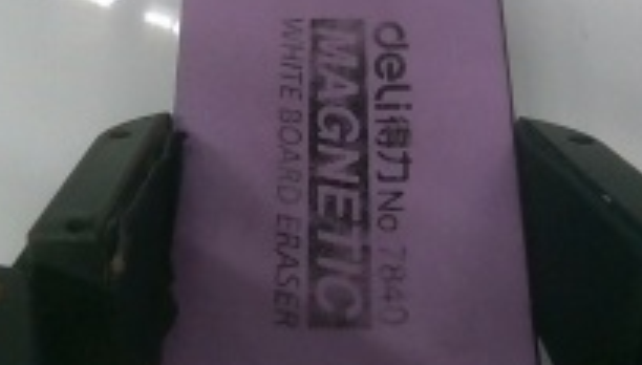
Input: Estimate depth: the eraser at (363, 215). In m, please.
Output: 0.086 metres
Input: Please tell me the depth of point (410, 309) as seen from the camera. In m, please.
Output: 0.083 metres
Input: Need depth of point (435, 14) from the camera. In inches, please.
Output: 3.6 inches
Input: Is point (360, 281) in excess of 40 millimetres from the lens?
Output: Yes
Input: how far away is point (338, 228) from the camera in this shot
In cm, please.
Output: 8.5 centimetres
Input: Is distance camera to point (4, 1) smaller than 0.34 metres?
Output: Yes
